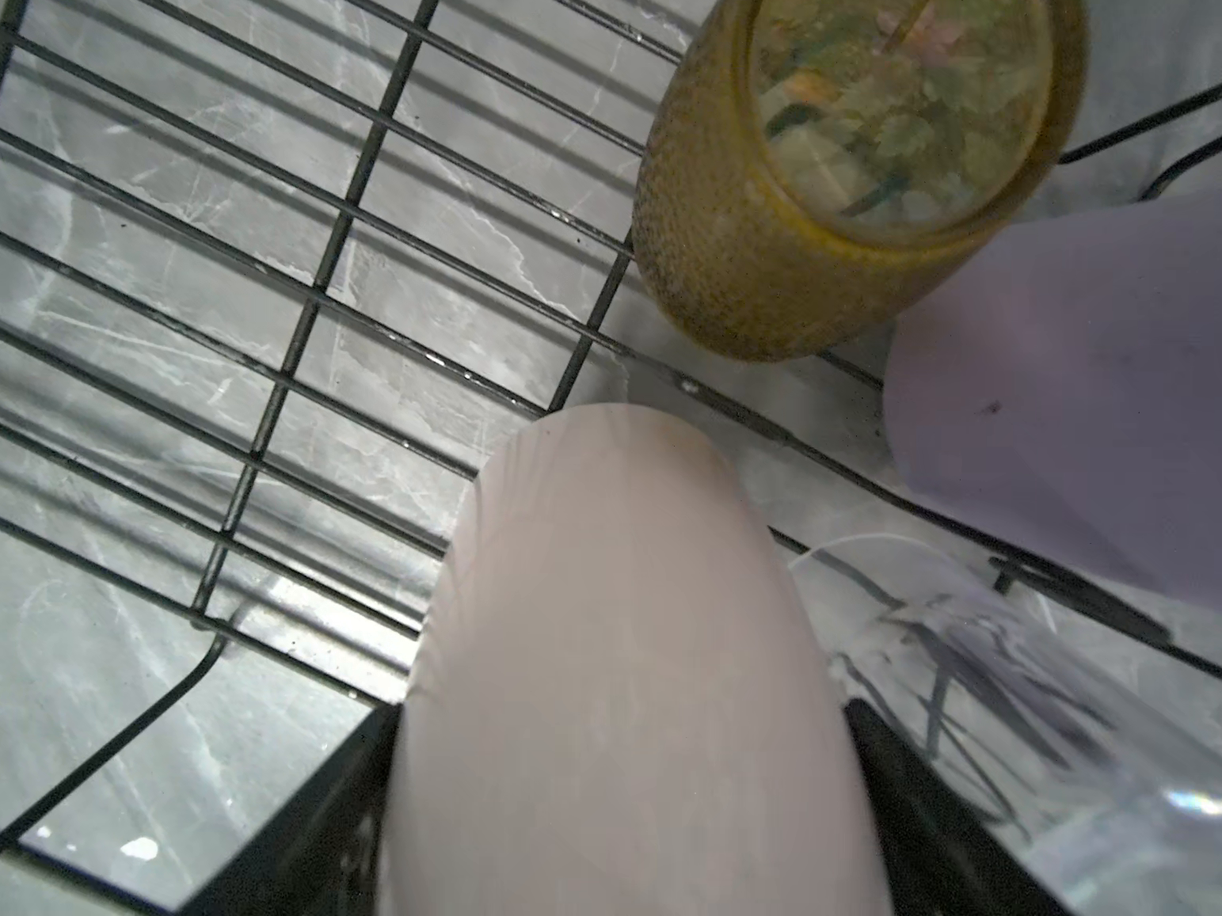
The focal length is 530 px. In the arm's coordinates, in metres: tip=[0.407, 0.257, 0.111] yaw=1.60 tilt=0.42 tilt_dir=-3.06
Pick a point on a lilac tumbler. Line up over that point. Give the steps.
Lilac tumbler: pixel (1137, 378)
Spot straight below the gripper: (616, 564)
Error right in the image ~ 0.088 m
Error up in the image ~ 0.057 m
Image right, in the arm's axes = (cos(yaw), sin(yaw)) = (cos(1.60), sin(1.60)) = (-0.029, 1.000)
Image up, in the arm's axes = (-sin(yaw), cos(yaw)) = (-1.000, -0.029)
Move = error right * image right + error up * image up = 0.088 * (-0.029, 1.000) + 0.057 * (-1.000, -0.029) = (-0.060, 0.086) m
New position = tip + move = (0.407, 0.257) + (-0.060, 0.086) = (0.347, 0.343) m
Distance to move = sqrt((-0.060)**2 + 0.086**2) = 0.105 m
Lined up already (within 0.02 m)? 0.105 >= 0.02, so no
